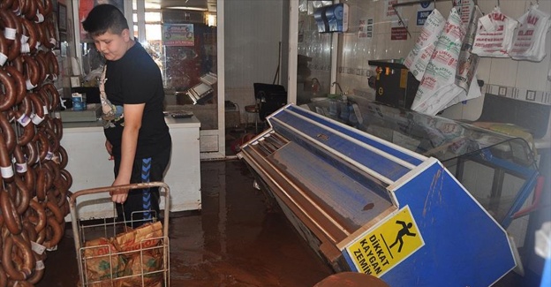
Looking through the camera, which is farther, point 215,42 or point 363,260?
point 215,42

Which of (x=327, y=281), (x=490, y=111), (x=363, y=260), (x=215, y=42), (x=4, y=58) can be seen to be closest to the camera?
(x=327, y=281)

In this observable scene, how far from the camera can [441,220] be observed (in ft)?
5.96

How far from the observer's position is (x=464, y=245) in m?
1.88

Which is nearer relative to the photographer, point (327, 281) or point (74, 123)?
point (327, 281)

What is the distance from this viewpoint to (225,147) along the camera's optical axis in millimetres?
6125

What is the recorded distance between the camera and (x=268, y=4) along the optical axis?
7.37 metres

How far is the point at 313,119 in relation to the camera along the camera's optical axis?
293 centimetres

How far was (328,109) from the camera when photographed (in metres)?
3.27

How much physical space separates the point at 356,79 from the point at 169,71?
7.66ft

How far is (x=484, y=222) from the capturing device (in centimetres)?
188

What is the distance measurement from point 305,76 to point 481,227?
4315mm

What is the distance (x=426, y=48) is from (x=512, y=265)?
1961 millimetres

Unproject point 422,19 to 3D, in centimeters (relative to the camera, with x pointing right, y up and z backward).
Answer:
(134, 113, -396)

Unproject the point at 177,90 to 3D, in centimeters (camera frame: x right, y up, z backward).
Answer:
(-126, 68, -554)

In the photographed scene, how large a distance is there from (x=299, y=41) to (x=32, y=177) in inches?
161

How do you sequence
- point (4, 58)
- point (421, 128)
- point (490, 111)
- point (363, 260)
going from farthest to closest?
point (490, 111) > point (421, 128) > point (4, 58) > point (363, 260)

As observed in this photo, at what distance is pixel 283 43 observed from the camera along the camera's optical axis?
24.2 ft

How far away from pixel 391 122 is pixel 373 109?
38 cm

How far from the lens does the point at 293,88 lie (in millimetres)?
5754

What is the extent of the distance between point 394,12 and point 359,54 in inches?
33.0

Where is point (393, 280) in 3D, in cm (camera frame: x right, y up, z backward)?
(50, -58, -183)

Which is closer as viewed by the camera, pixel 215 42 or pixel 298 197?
pixel 298 197
